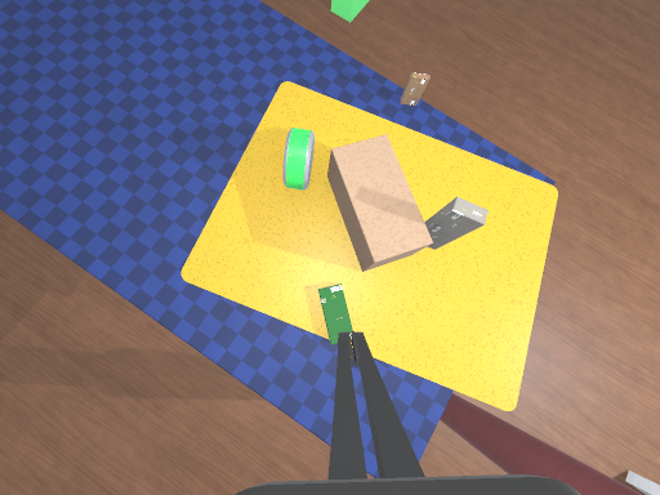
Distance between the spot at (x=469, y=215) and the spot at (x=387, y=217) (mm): 96
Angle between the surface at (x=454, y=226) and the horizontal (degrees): 90
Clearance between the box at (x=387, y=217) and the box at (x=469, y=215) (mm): 10
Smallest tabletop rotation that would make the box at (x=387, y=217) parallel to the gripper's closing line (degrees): 72
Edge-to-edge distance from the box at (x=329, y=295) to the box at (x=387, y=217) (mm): 38
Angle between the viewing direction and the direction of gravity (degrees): 14
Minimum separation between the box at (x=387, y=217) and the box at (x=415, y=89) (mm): 131
